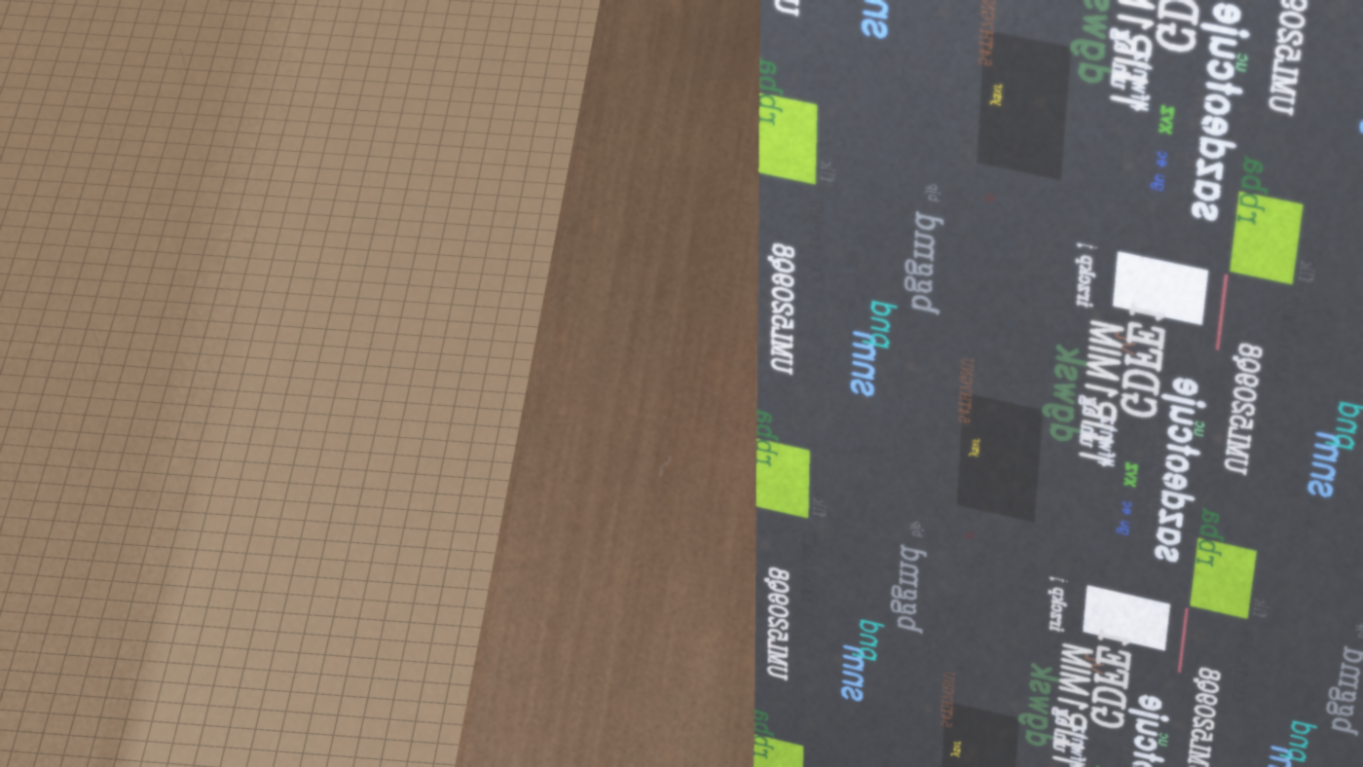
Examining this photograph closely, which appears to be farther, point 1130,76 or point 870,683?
point 870,683

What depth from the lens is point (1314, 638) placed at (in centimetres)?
73.5

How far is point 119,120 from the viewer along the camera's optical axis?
209.3cm

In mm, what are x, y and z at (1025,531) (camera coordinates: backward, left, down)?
(-740, -62, 27)

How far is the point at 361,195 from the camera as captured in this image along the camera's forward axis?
2.05 m

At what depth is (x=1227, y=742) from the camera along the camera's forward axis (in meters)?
0.76

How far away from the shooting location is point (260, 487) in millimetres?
1906

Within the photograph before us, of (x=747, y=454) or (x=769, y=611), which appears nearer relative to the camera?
(x=769, y=611)

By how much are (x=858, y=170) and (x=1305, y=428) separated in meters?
0.09

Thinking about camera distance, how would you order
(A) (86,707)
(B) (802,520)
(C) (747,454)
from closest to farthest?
(B) (802,520), (C) (747,454), (A) (86,707)

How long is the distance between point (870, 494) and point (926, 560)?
0.02 m

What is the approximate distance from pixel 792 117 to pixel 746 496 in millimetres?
245

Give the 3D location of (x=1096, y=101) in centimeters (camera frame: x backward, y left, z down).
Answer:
(-66.6, -6.8, -4.6)

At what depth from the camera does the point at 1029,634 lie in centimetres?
75.8

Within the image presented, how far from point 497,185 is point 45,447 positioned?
0.907ft

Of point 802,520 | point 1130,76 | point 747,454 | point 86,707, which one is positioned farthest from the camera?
point 86,707

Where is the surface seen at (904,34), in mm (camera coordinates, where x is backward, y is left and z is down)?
(-669, -37, -57)

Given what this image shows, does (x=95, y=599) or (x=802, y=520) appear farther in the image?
(x=95, y=599)

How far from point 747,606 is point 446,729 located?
913 mm

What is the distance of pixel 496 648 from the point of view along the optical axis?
0.89 metres

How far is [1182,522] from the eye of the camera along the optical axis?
0.73 meters

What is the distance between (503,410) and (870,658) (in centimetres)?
117.1

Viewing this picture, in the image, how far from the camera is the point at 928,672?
2.542ft
